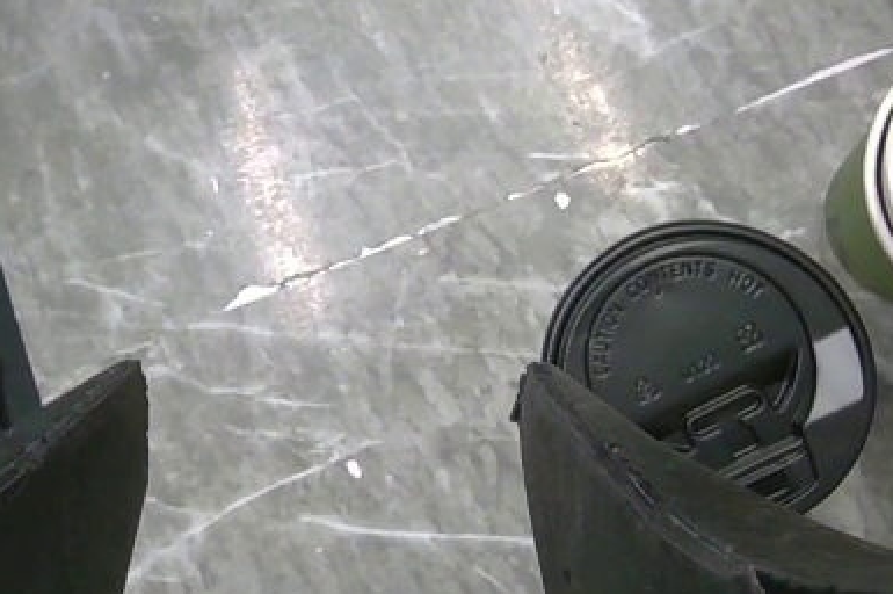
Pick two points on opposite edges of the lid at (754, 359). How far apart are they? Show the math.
Actual size ≈ 8.3 cm
Edges: (591, 266), (869, 425)
Size in the image = √((869 − 591)² + (425 − 266)²) = 320 px
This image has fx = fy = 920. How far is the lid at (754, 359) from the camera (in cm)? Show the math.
Depth = focal length × actual size ÷ size in the image = 920 × 8.3 ÷ 320 = 23.9 cm
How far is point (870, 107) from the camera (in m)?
0.350
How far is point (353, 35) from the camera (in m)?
0.400
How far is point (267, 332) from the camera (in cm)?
40.2
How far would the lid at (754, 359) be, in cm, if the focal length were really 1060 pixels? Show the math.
Depth = focal length × actual size ÷ size in the image = 1060 × 8.3 ÷ 320 = 27.5 cm
